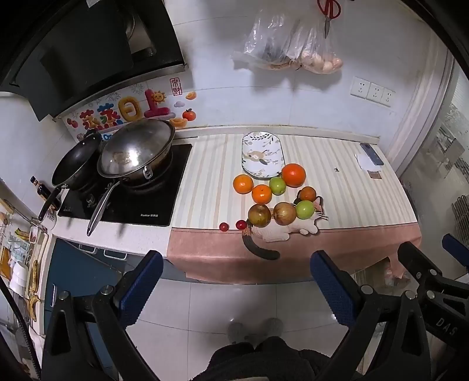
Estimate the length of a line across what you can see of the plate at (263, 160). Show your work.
True span ≈ 16.1 cm
Edge pixels: (241, 155), (283, 155)
Span in the image = 283 - 241 = 42 px
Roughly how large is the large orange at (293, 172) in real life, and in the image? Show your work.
True span ≈ 7.9 cm
Edge pixels: (293, 163), (293, 187)
Span in the image = 187 - 163 = 24 px
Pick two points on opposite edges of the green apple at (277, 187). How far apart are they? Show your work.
True span ≈ 5.9 cm
Edge pixels: (273, 177), (281, 194)
Span in the image = √((281 - 273)² + (194 - 177)²) = 19 px
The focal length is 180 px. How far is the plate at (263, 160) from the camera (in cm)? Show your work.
Distance from the camera = focal length · true span / span in the image = 180 · 16.1 / 42 = 69.0 cm
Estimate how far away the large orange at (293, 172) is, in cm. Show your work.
Distance from the camera = focal length · true span / span in the image = 180 · 7.9 / 24 = 59.2 cm
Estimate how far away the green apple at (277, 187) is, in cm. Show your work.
Distance from the camera = focal length · true span / span in the image = 180 · 5.9 / 19 = 55.9 cm
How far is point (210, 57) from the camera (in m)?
0.500
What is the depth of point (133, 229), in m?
0.536
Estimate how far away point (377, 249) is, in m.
0.455
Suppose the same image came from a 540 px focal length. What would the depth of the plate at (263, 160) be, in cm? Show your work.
Distance from the camera = focal length · true span / span in the image = 540 · 16.1 / 42 = 207.0 cm
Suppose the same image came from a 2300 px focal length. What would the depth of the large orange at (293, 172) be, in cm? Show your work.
Distance from the camera = focal length · true span / span in the image = 2300 · 7.9 / 24 = 757.1 cm
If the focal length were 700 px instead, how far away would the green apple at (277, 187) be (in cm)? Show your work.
Distance from the camera = focal length · true span / span in the image = 700 · 5.9 / 19 = 217.4 cm
